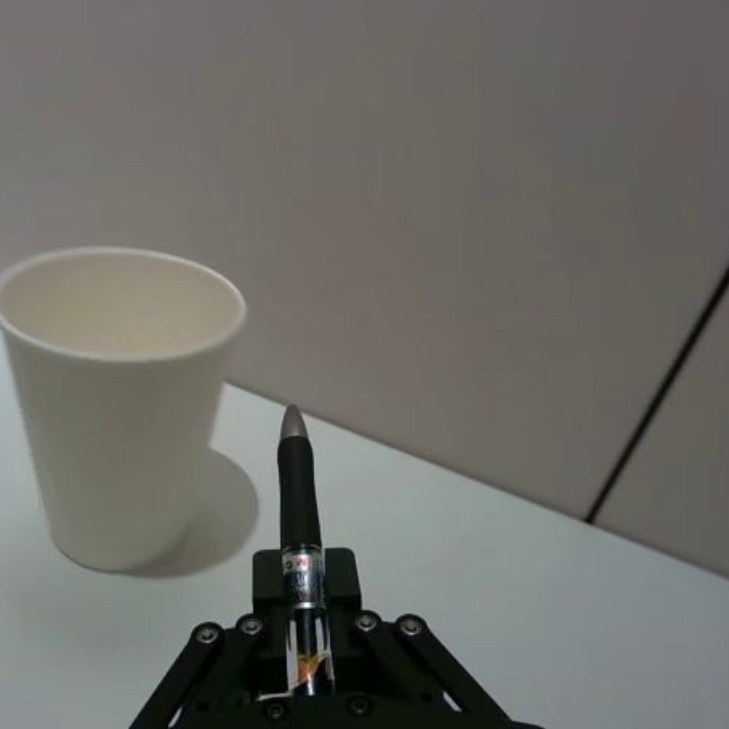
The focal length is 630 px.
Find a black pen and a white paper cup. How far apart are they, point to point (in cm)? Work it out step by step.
Black pen: pixel (311, 667), depth ≈ 14.9 cm
White paper cup: pixel (119, 335), depth ≈ 27.7 cm
Difference across the image ≈ 11.9 cm
Depth difference = 27.7 - 14.9 = 12.8 cm
Distance = √(difference across the image² + depth difference²) = √(11.9² + 12.8²) = 17.5 cm
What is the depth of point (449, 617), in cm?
27.6
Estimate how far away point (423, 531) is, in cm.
31.7
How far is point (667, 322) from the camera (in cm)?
27.7
